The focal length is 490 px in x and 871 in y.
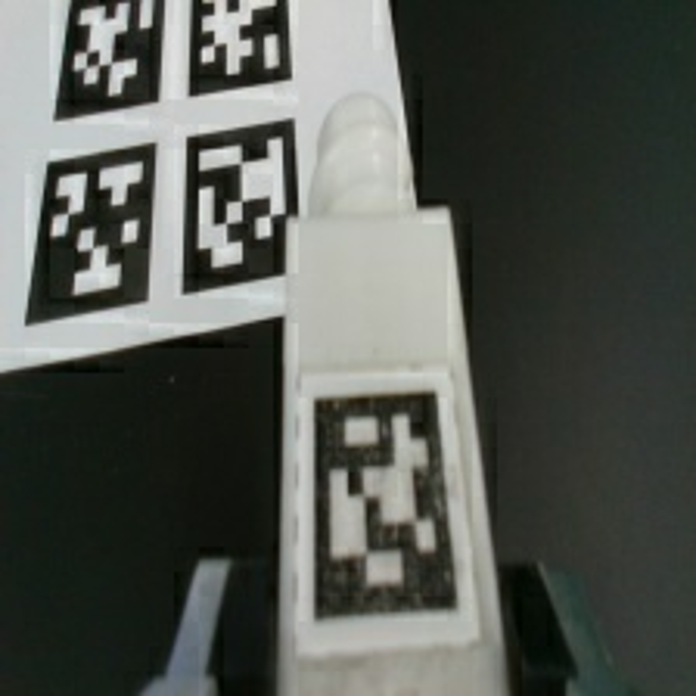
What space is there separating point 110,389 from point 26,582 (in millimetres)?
44

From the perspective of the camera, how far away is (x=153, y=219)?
0.680 ft

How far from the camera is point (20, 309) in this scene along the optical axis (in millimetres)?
195

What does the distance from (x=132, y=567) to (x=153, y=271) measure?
2.69 inches

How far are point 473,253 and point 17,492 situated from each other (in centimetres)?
17.7

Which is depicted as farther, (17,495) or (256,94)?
(256,94)

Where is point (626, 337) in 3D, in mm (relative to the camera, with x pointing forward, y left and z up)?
(187, -104, 1)

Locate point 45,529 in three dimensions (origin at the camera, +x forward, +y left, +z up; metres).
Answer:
(0.169, 0.106, -0.036)

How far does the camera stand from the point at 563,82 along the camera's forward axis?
22.7 cm

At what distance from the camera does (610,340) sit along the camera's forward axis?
187 millimetres

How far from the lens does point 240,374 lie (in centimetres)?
18.5

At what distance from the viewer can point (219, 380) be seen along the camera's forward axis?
184mm

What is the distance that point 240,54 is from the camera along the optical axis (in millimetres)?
236

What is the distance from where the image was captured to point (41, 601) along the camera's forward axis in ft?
0.532

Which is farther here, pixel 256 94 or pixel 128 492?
pixel 256 94

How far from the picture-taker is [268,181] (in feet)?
0.698

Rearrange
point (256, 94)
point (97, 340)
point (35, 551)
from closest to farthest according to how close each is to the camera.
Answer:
point (35, 551), point (97, 340), point (256, 94)

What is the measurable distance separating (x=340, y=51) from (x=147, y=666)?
169 millimetres

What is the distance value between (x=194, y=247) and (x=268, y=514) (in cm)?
7.5

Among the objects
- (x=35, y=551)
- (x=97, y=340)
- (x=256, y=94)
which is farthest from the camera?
(x=256, y=94)

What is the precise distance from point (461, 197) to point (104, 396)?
0.148 m

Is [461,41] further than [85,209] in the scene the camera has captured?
Yes

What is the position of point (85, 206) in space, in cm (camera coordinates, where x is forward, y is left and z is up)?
(21.0, 11.4, 3.3)
